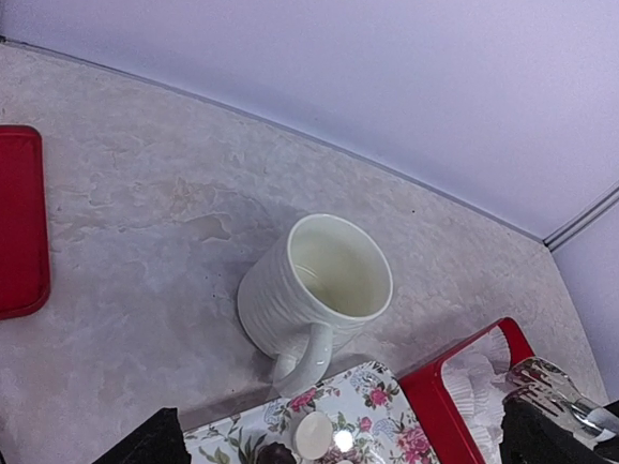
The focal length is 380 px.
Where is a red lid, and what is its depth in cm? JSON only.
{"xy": [21, 254], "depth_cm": 20.8}
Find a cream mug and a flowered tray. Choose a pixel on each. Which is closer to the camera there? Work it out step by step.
Cream mug: at (321, 283), depth ≈ 32.7 cm
Flowered tray: at (378, 431), depth ≈ 29.6 cm
Depths: 29.6 < 32.7
Closer to the camera: flowered tray
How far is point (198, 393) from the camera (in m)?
0.239
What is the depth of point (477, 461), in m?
0.264
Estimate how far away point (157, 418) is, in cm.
8.3
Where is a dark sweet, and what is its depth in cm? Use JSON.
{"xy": [276, 463], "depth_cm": 21.9}
